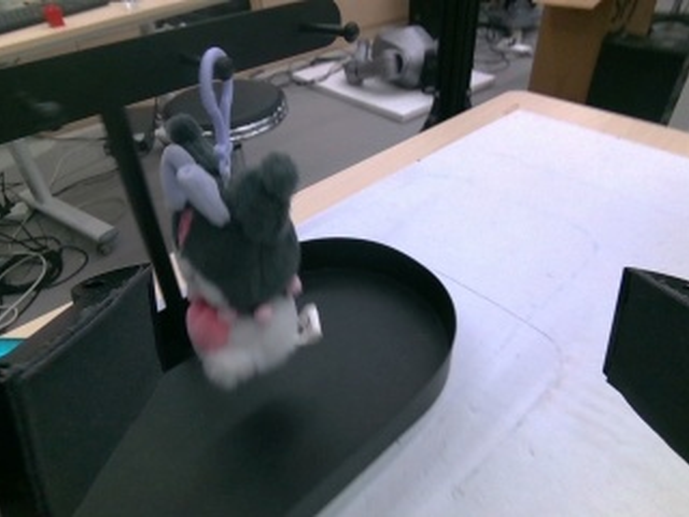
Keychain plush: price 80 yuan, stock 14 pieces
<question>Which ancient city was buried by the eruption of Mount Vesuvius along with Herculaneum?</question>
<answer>Pompeii</answer>
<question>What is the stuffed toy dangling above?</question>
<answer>A black tray</answer>
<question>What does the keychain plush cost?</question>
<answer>80 yuan</answer>
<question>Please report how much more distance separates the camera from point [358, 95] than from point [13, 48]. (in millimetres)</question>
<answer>1286 mm</answer>
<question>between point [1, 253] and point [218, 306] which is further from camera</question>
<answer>Point [1, 253]</answer>
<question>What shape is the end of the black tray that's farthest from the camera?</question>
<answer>Rounded</answer>
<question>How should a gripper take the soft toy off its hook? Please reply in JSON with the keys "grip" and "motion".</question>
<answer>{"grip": "hold the soft body gently without squashing it", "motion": "lift until the loop clears the end of the peg, then lower slowly"}</answer>
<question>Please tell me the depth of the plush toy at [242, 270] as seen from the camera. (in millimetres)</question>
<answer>222 mm</answer>
